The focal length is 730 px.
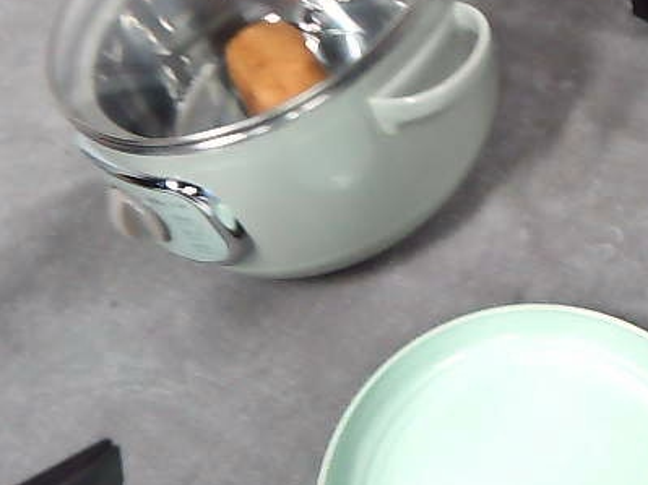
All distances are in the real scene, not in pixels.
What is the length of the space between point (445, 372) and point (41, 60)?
0.540 meters

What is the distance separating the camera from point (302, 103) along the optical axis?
346 mm

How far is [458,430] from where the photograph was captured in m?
0.363

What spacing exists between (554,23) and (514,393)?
27.9 cm

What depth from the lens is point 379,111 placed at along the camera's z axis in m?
0.355

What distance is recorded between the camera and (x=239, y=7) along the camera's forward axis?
0.518m

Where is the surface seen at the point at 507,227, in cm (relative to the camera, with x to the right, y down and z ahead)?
(10.9, -0.9, 42.9)

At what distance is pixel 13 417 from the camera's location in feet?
1.616

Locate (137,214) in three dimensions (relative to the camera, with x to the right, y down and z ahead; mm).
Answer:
(-101, -15, 412)

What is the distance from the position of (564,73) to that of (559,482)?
0.895 feet

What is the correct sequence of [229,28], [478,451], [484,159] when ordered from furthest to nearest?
[229,28]
[484,159]
[478,451]

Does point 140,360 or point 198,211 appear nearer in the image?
point 198,211

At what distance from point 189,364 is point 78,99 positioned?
16.7cm

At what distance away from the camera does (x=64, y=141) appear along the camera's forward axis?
64.7 centimetres

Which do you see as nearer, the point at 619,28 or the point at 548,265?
the point at 548,265

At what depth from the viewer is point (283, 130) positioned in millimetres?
350

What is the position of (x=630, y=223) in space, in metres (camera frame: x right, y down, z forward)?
(0.171, -0.011, 0.399)

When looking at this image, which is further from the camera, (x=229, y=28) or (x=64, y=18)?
(x=229, y=28)

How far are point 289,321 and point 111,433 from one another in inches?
5.01

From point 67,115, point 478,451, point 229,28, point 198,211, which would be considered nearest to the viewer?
point 478,451

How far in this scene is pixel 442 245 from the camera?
43.9cm

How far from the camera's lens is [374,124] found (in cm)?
36.0

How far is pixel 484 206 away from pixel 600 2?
18.1 centimetres
